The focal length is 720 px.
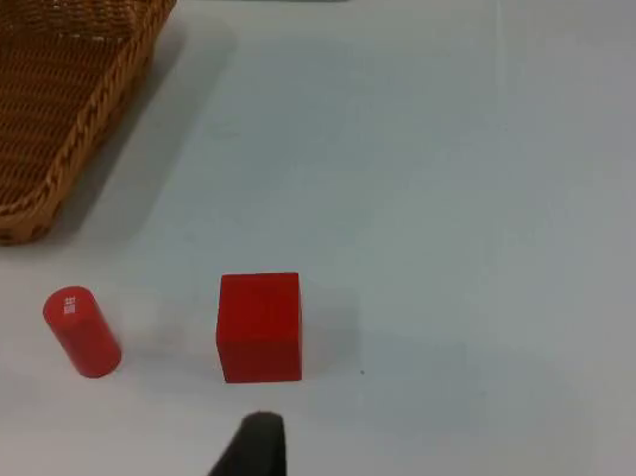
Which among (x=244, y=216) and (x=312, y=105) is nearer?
(x=244, y=216)

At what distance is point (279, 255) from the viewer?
0.506m

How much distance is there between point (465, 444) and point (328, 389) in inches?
3.34

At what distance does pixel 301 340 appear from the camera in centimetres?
44.1

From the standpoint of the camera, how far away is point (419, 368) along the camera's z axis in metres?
0.440

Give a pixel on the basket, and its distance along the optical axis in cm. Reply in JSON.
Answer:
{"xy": [8, 217], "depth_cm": 48.2}

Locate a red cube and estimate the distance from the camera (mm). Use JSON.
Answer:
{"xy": [259, 325], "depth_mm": 404}

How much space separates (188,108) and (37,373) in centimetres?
26.7

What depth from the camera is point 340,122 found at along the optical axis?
0.599 metres

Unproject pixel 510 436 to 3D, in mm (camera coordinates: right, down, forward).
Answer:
(109, 113, 408)

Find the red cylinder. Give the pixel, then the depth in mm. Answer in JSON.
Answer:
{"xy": [82, 334], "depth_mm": 410}

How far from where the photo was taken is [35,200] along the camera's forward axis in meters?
0.488

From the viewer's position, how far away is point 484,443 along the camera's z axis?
15.98 inches

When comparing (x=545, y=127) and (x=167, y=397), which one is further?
(x=545, y=127)

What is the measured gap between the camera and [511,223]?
1.695 ft

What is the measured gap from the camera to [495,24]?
685 millimetres

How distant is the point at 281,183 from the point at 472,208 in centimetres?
14.4

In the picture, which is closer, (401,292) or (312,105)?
(401,292)

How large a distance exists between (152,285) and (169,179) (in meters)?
0.104

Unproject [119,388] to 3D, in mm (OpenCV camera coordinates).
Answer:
(-121, 92, 440)
